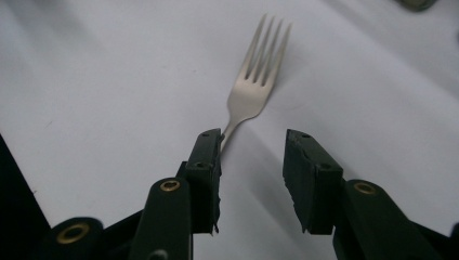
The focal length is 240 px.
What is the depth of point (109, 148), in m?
0.154
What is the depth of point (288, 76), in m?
0.152
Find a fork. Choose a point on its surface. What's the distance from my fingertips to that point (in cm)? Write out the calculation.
Where the fingertips would meet: at (247, 143), depth ≈ 11.2 cm
Fork: at (259, 73), depth ≈ 15.5 cm
Forward = object depth − fingertip depth = 15.5 − 11.2 = 4.3 cm
Right of the fingertips ≈ 1.1 cm
Down from the fingertips ≈ -4.4 cm
Total distance = √(forward² + right² + down²) = √(4.3² + 1.1² + (-4.4)²) = 6.2 cm
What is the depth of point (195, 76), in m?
0.161
